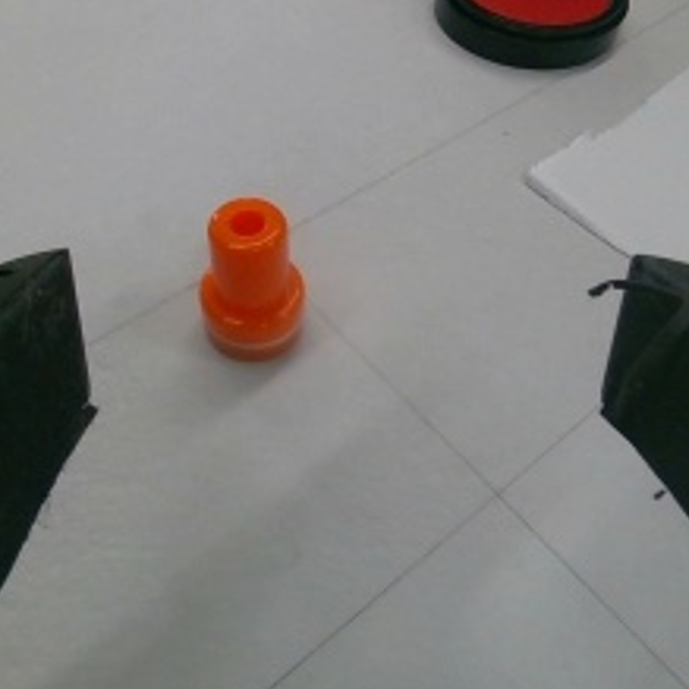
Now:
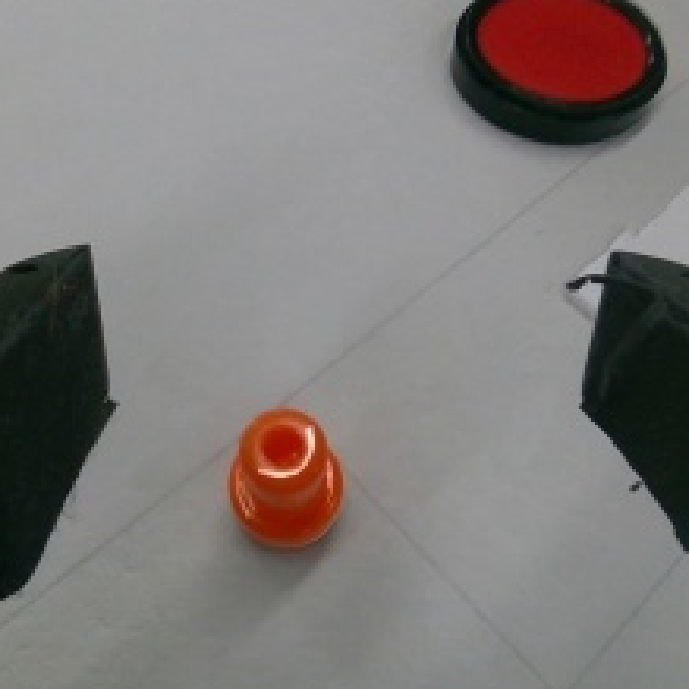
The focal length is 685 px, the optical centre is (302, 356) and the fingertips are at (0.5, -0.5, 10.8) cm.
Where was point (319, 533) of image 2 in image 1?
[281, 336]
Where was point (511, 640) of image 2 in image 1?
[456, 444]
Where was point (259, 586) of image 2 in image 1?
[222, 388]
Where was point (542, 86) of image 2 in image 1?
[514, 12]
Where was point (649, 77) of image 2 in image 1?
[613, 8]
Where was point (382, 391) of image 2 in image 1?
[350, 242]
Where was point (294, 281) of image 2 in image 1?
[277, 157]
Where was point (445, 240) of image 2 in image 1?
[417, 135]
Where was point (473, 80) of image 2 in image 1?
[452, 10]
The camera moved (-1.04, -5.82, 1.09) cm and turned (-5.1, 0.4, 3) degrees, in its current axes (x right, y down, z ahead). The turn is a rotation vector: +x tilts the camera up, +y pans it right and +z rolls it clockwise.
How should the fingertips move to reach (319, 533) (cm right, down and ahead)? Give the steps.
Same point in image 1: (281, 336)
Lens distortion: small
With the camera's turn undone = (281, 336) rotated by (5.1, -0.4, -3) degrees = (273, 276)
Shift in y = 276 - 533 = -257 px
Pixels from centre = 276 - 356 = -80 px
Depth = (focal length × move down - pixels from centre × move ahead) / shift = (685 × (-5.82) - (-80) × 1.09) / (-257) = (-3986.7 - (-87.2)) / (-257) = -3899.5 / (-257) = 15.2 cm
Right of the camera = (x - centre x) × depth / focal length = (319 - 302) × 15.2 / 685 = 0.4 cm
Down from the camera = (y - centre y) × depth / focal length = (533 - 356) × 15.2 / 685 = 3.9 cm
Offset = (right, down, depth) - fingertips = (0.4, 3.9, 15.2) - (0.5, -0.5, 10.8) = (-0.1, 4.4, 4.4) cm
Would closing now pinch that exact spot? no
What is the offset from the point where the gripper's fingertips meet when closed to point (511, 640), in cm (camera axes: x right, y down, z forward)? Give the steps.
Same point in image 1: (456, 444)
Lens distortion: small
With the camera's turn undone = (456, 444) rotated by (5.1, -0.4, -3) degrees = (453, 375)
Shift in y = 375 - 640 = -265 px
Pixels from centre = 375 - 356 = 19 px
Depth = (focal length × move down - pixels from centre × move ahead) / shift = (685 × (-5.82) - 19 × 1.09) / (-265) = (-3986.7 - 20.71) / (-265) = -4007.41 / (-265) = 15.1 cm
Right of the camera = (x - centre x) × depth / focal length = (511 - 302) × 15.1 / 685 = 4.6 cm
Down from the camera = (y - centre y) × depth / focal length = (640 - 356) × 15.1 / 685 = 6.3 cm
Offset = (right, down, depth) - fingertips = (4.6, 6.3, 15.1) - (0.5, -0.5, 10.8) = (4.1, 6.8, 4.3) cm
Would closing now pinch that exact spot? no
